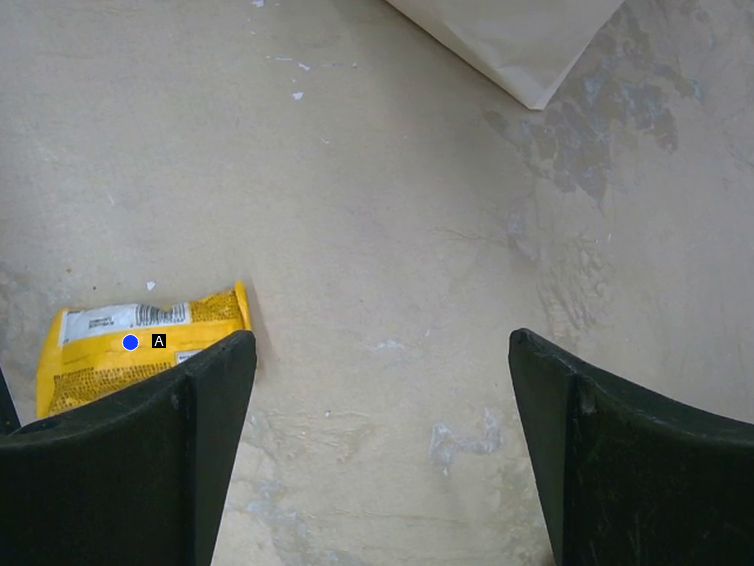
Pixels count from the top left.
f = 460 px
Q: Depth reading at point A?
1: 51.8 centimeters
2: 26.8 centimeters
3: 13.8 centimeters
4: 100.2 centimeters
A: 2: 26.8 centimeters
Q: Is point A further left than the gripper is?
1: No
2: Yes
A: 2: Yes
